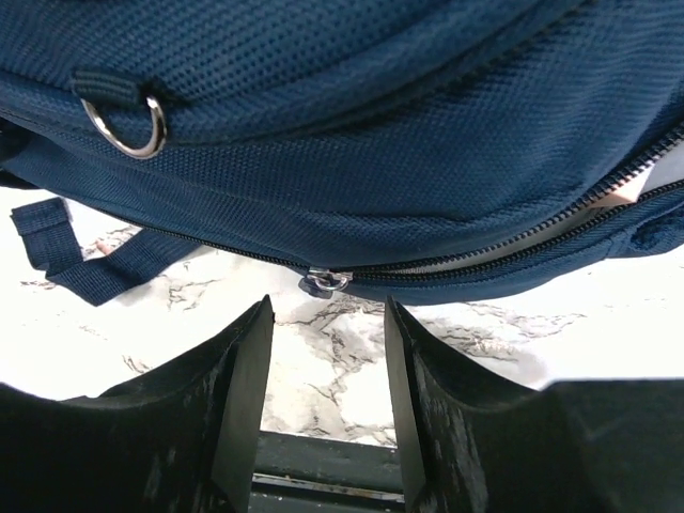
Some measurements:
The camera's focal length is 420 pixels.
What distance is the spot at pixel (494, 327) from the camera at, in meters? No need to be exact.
0.22
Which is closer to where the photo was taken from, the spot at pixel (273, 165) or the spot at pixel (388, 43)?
spot at pixel (388, 43)
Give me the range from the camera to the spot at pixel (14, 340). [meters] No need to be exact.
0.24
